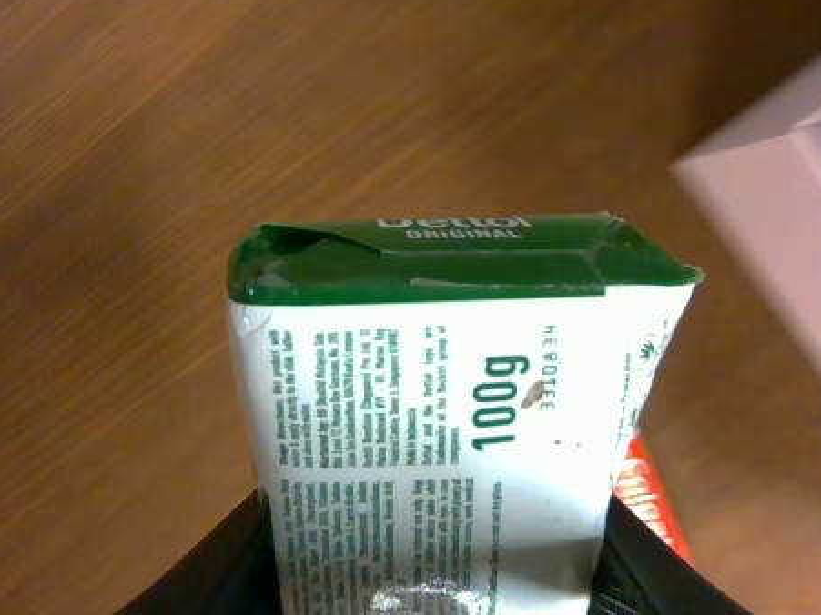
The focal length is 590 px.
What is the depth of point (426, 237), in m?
0.067
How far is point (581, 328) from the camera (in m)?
0.062
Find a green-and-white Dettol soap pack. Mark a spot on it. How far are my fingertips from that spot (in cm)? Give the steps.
Where the fingertips would meet: at (429, 497), depth ≈ 9.5 cm
Green-and-white Dettol soap pack: at (452, 341), depth ≈ 6.0 cm
Ahead = object depth - fingertip depth = 6.0 - 9.5 = -3.5 cm
Right of the fingertips ≈ 0.3 cm
Down from the fingertips ≈ -2.8 cm
Distance = sqrt(ahead^2 + right^2 + down^2) = sqrt((-3.5)^2 + 0.3^2 + (-2.8)^2) = 4.5 cm
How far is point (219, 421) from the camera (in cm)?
26.1
